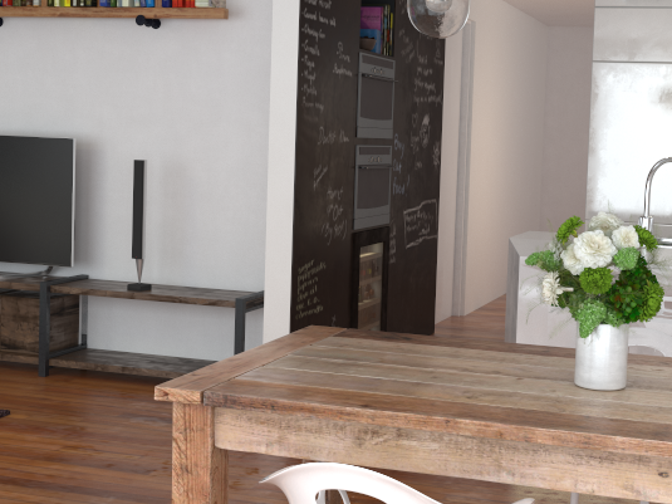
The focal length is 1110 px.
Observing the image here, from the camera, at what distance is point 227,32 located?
6.01 metres

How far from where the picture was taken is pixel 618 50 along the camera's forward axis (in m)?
6.19

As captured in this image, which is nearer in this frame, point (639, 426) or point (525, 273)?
point (639, 426)

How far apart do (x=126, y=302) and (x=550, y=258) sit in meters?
3.99

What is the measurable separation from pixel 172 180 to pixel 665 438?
4.28 m

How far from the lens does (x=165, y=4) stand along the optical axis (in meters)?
5.95

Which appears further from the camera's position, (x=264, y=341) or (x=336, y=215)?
(x=336, y=215)

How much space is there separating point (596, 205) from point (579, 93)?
477 centimetres

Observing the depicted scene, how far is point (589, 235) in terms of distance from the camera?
2.69 metres

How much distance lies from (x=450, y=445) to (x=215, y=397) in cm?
56

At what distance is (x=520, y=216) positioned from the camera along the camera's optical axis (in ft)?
33.5

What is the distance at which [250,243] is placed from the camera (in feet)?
19.9

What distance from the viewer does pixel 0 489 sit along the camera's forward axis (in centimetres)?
428

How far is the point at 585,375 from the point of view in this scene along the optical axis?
2747 mm

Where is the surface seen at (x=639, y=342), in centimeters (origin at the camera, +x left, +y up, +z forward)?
(-105, -32, 380)

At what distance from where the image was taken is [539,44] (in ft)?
34.5

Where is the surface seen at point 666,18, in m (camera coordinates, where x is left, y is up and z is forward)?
(-1.86, 1.32, 6.08)

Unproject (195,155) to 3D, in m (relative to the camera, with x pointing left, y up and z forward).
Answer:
(0.76, 0.53, 6.15)

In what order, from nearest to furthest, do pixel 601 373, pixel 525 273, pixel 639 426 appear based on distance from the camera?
pixel 639 426
pixel 601 373
pixel 525 273

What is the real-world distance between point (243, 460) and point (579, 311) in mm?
2303

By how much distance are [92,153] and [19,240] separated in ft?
2.02

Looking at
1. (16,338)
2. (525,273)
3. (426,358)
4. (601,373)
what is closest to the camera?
(601,373)
